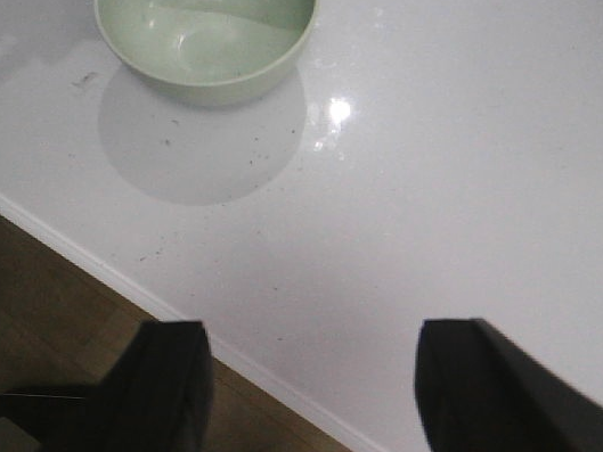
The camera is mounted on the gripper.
Between the spot at (373, 14) and the spot at (267, 254), the lens is nearest to the spot at (267, 254).
The spot at (555, 268) is at a depth of 34 centimeters.
The actual distance between the spot at (474, 93) and the spot at (149, 7) is close to 23 centimeters.
